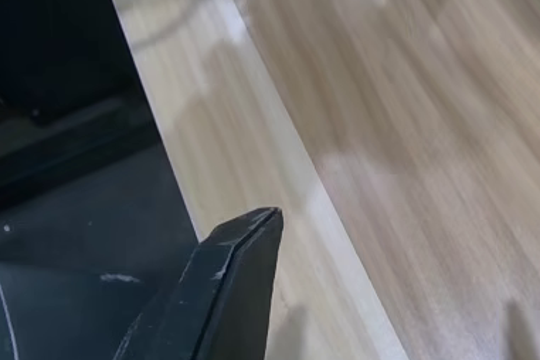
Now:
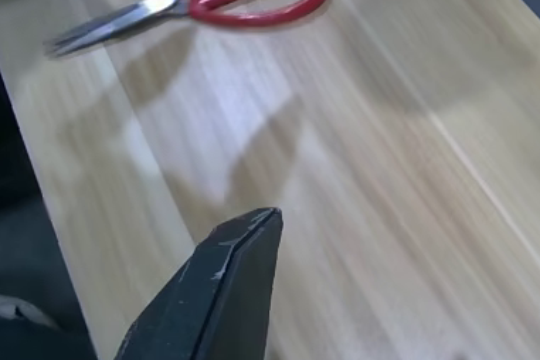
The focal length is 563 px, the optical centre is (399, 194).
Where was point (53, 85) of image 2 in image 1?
[173, 26]
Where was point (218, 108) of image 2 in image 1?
[355, 49]
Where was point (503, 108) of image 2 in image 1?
out of view
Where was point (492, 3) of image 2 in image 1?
out of view
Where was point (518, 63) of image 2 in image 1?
out of view
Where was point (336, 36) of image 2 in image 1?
out of view
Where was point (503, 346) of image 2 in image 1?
out of view
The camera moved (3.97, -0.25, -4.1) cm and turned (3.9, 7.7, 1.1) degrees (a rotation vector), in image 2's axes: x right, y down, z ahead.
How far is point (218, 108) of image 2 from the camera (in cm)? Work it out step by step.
Match in image 1: (355, 49)
Lens distortion: small
Corrected for the turn = (355, 49) rotated by (-3.9, -7.7, -1.1) degrees = (276, 88)
Parallax in x = 276 − 218 = 58 px
Pixels from centre = 276 − 399 = -123 px
Depth = (focal length × move right − pixels from centre × move ahead) / parallax = (563 × 3.97 − (-123) × (-4.1)) / 58 = (2235.11 − 504.3) / 58 = 1730.81 / 58 = 29.8 cm
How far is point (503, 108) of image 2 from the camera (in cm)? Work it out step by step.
Match in image 1: out of view, so can't triangulate
Depth by eye ≈ 30.8 cm
